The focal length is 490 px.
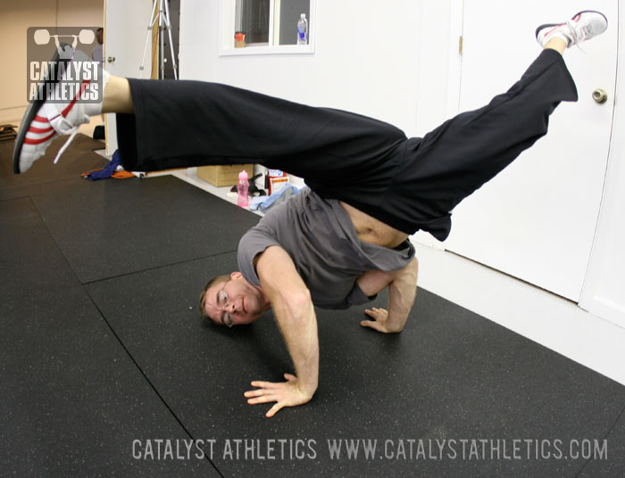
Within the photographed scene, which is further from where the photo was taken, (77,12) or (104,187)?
(77,12)

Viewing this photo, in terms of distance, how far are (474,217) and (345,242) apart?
137cm

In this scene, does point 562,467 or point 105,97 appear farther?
point 562,467

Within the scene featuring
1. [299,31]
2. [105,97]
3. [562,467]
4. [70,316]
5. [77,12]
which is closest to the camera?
[105,97]

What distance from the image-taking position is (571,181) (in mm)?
2260

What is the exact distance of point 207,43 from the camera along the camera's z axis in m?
4.68

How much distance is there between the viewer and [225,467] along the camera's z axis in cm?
137

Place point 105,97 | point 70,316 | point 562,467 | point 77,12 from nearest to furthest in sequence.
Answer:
point 105,97 < point 562,467 < point 70,316 < point 77,12

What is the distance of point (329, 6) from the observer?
3.40 m

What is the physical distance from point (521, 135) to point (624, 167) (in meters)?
0.94

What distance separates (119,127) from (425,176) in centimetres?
86

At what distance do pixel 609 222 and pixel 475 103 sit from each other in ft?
3.03

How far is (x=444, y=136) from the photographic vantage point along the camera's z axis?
1472 millimetres

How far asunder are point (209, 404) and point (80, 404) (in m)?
0.42

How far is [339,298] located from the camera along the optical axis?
186cm

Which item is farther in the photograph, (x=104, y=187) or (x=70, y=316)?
(x=104, y=187)

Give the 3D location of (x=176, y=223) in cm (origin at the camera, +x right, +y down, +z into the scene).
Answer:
(-94, -11, 336)

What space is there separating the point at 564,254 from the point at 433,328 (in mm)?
787

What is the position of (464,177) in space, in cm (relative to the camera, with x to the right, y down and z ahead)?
(46, -19, 145)

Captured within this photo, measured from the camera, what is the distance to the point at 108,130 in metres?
5.51

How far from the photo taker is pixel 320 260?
171 cm

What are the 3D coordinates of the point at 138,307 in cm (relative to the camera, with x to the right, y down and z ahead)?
(-80, 31, 222)

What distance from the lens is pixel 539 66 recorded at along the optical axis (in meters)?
1.49
